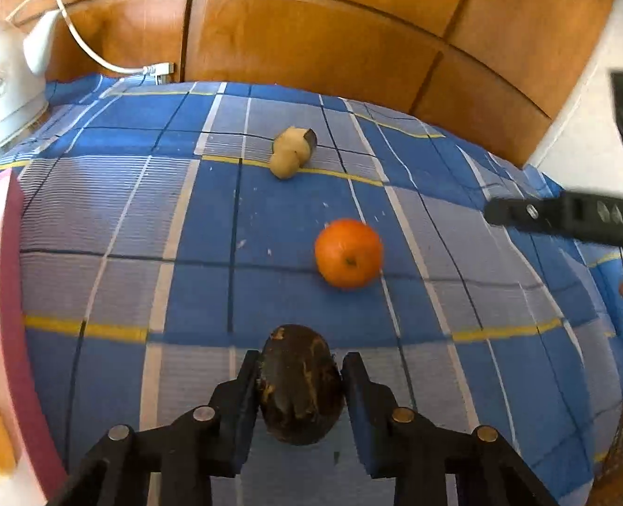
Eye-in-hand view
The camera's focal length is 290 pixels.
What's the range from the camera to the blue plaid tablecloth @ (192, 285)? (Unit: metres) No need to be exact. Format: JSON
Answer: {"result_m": 0.14}
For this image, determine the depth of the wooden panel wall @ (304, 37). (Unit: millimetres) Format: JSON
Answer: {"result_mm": 339}
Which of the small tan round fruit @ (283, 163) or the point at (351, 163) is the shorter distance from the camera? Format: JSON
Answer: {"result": "small tan round fruit @ (283, 163)"}
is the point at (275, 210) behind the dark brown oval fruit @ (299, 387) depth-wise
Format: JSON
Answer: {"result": true}
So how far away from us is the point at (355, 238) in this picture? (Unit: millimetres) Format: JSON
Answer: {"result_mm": 153}
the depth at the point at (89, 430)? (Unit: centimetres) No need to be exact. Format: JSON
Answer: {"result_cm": 8}
